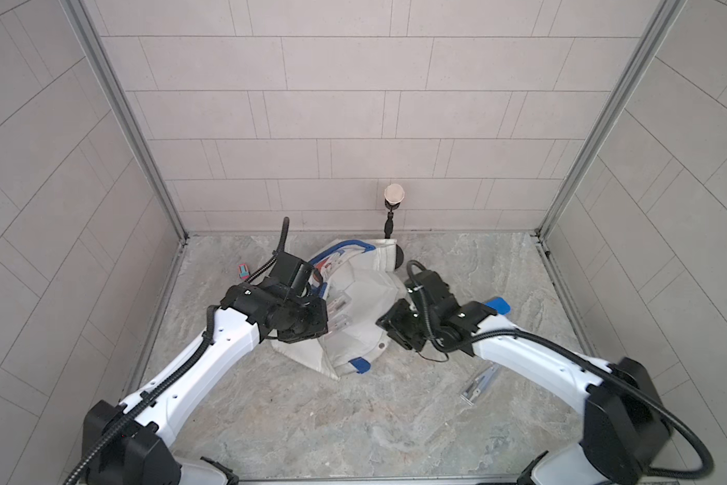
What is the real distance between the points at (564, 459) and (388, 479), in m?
0.35
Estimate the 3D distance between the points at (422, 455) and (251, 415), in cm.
38.4
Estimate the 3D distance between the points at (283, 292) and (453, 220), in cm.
80.4
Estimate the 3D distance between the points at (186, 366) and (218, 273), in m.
0.69
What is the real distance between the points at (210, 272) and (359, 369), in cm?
55.4
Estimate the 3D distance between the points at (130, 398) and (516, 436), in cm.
76.6
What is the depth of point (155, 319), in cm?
105.7
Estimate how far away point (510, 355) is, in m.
0.55
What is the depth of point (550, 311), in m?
1.04
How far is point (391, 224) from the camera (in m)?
1.06
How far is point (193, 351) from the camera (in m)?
0.48
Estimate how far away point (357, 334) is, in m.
0.95
